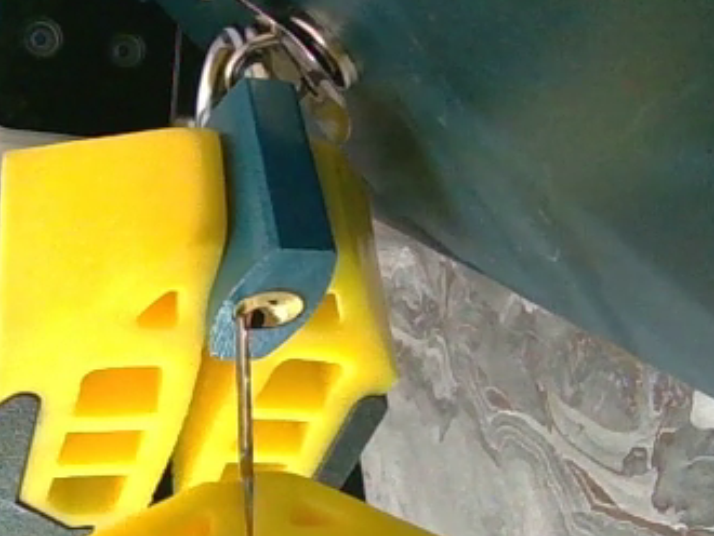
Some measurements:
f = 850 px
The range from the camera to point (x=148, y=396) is 4.2 inches.
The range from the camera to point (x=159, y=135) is 3.8 inches.
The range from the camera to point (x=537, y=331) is 10.2 inches.
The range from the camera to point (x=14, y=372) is 3.8 inches.
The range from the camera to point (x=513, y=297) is 10.8 inches.
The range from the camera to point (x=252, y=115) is 3.6 inches.
